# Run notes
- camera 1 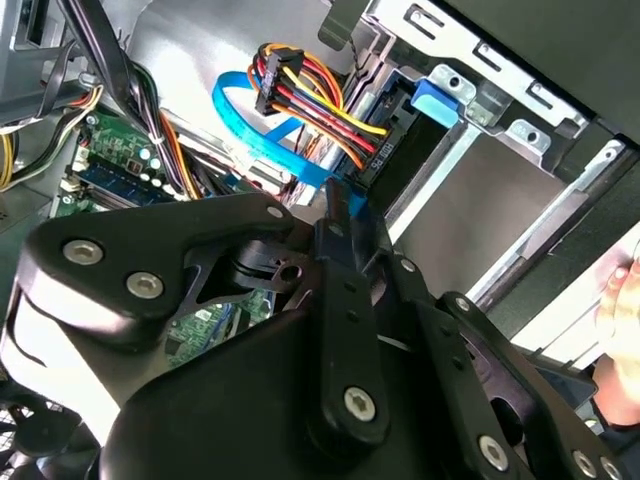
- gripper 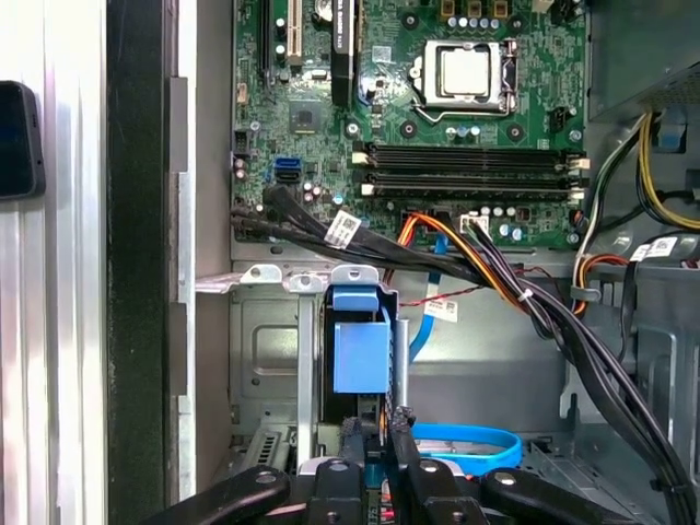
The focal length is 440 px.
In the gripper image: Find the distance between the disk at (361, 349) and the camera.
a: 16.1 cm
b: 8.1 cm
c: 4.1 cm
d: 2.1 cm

a

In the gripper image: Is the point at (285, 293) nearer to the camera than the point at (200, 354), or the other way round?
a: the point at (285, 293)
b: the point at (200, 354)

b

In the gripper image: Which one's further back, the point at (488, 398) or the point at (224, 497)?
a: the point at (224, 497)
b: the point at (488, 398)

b

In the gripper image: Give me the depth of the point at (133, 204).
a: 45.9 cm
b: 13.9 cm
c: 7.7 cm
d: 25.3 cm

b

